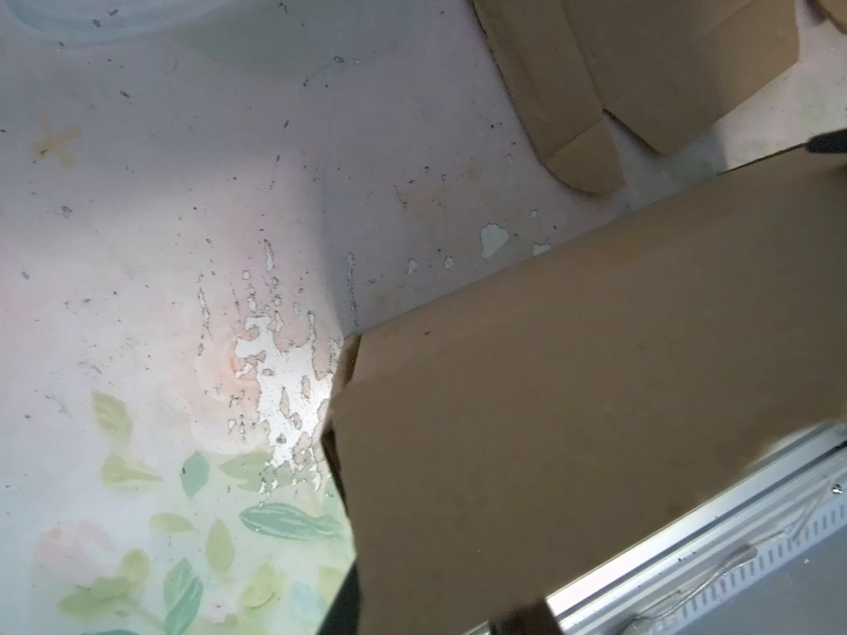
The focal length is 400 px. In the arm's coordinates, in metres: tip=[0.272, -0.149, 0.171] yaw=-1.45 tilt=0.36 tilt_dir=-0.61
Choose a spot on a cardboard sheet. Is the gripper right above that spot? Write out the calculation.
Cardboard sheet: at (638, 21)
Where the gripper would land: (366, 344)
Gap right in the picture ≈ 0.172 m
Gap up in the picture ≈ 0.185 m
Picture right, in the arm's axes = (cos(yaw), sin(yaw)) = (cos(-1.45), sin(-1.45)) = (0.121, -0.993)
Picture up, in the arm's axes = (-sin(yaw), cos(yaw)) = (0.993, 0.121)
Move = gap right × picture right + gap up × picture up = 0.172 × (0.121, -0.993) + 0.185 × (0.993, 0.121) = (0.205, -0.148) m
Goal = tip + move = (0.272, -0.149) + (0.205, -0.148) = (0.477, -0.297) m
Length of the move = √(0.205² + (-0.148)²) = 0.253 m
Lined up (within 0.02 m)? 0.253 ≥ 0.02, so no
